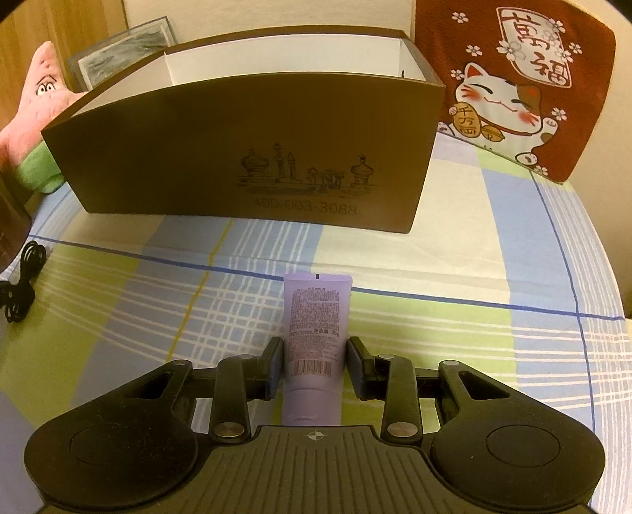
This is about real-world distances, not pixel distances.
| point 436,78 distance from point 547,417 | 0.167 m |
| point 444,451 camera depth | 0.048 m |
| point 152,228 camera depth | 0.237 m |
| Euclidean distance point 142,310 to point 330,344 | 0.146 m |
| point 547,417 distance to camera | 0.050 m |
